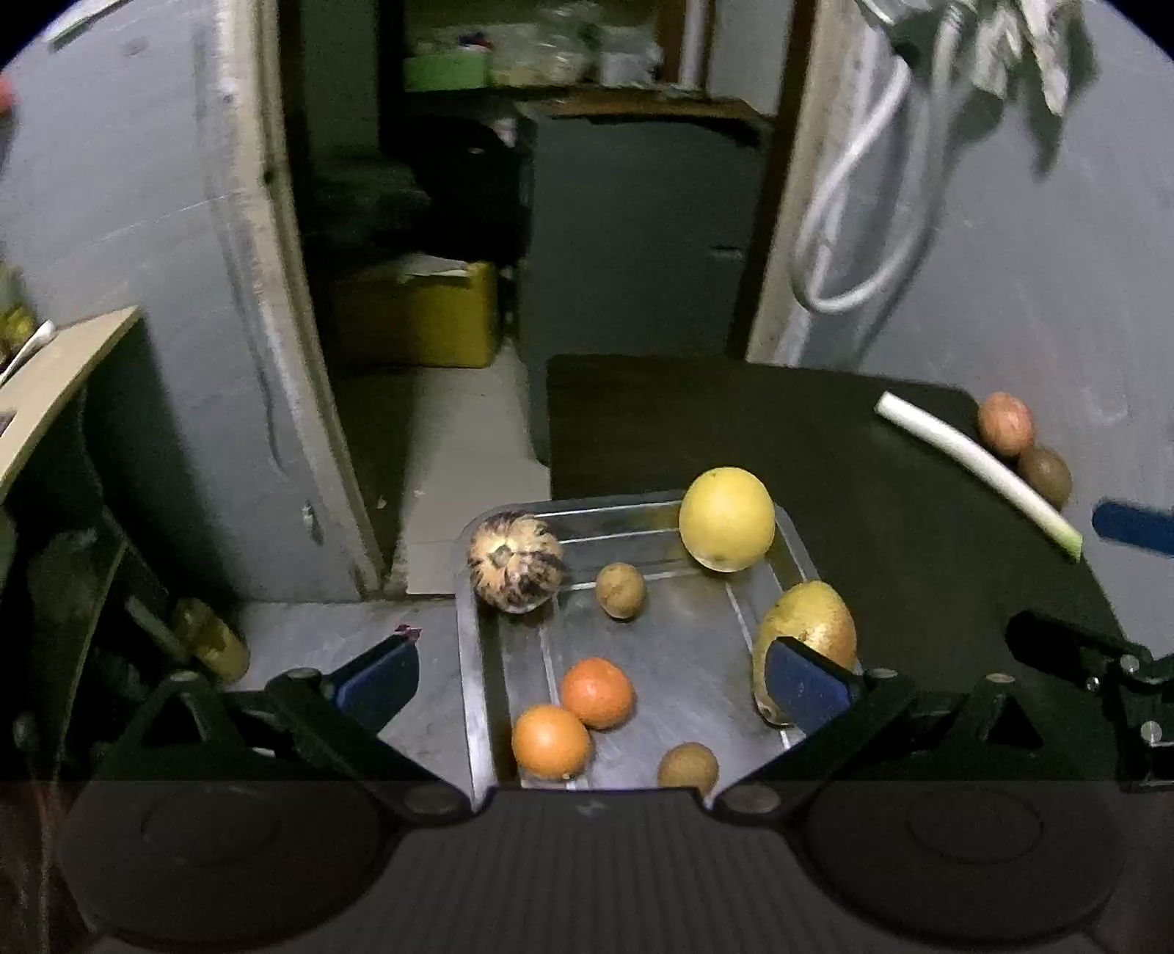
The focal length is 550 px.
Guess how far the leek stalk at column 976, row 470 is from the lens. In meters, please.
0.406 meters
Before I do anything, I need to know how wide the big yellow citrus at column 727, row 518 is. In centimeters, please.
5.7 centimeters
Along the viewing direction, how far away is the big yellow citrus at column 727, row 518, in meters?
0.296 meters
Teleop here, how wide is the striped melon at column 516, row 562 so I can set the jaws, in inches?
2.0 inches
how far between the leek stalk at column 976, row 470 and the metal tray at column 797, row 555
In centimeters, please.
24.4 centimeters
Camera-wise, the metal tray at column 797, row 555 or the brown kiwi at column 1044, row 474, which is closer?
the metal tray
